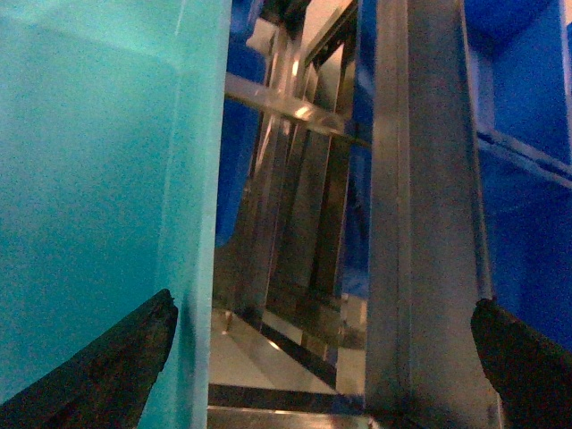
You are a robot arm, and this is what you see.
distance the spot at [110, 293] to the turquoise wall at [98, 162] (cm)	7
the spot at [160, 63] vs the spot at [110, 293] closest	spot at [110, 293]
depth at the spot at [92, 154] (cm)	18
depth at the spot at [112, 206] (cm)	18
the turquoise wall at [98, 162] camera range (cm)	18
